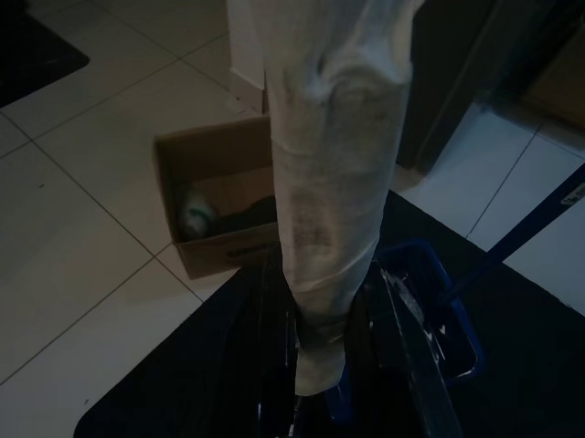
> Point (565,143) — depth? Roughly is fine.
Approximately 43 inches.
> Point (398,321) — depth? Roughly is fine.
Approximately 3 inches.
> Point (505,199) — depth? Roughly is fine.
Approximately 37 inches.
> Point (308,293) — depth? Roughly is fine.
Approximately 3 inches.
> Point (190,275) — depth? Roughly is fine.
Approximately 31 inches.
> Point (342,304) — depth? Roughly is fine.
Approximately 3 inches.
